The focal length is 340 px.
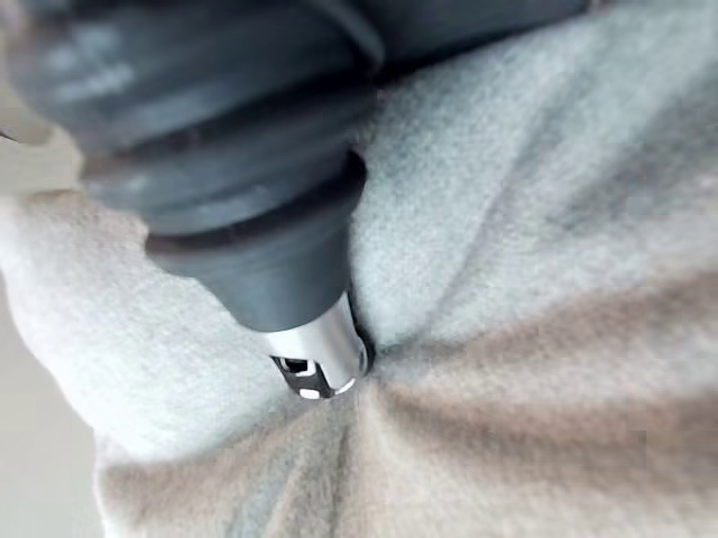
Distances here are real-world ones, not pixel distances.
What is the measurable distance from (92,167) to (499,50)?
8.0cm

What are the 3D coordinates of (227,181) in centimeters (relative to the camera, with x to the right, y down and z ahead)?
(-2.3, -1.9, 6.4)

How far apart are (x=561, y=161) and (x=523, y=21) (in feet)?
0.10

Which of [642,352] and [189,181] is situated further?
[642,352]

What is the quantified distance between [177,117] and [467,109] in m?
0.06

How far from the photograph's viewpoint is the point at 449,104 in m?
0.07

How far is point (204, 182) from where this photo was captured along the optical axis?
63 millimetres

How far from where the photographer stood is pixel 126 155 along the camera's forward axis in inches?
1.77

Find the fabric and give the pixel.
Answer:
(537, 280)

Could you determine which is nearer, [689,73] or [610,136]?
[689,73]

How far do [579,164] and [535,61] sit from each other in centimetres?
2.6

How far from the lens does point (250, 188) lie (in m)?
0.07

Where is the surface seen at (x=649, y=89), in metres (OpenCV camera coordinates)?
(0.058, -0.037, 0.064)

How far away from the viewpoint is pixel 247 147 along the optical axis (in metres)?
0.06

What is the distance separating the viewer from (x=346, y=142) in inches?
2.89

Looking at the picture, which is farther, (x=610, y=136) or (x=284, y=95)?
(x=610, y=136)

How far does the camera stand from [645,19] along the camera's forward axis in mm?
61

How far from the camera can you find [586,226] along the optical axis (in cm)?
8.3
